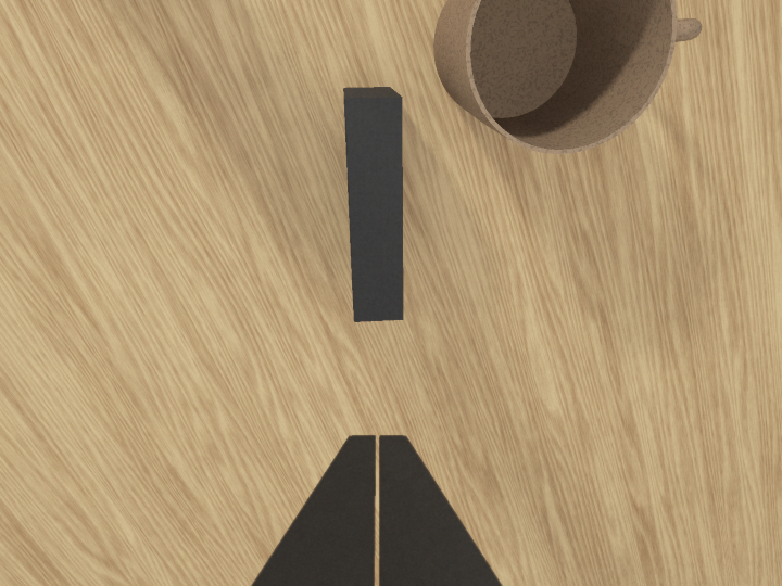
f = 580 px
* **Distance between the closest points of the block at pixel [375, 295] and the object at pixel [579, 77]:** 2.9cm
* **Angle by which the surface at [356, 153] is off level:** 0°
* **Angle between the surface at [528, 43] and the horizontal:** 0°
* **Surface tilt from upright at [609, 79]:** 1°
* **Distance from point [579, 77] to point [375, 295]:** 18.5cm
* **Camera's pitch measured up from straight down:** 24°
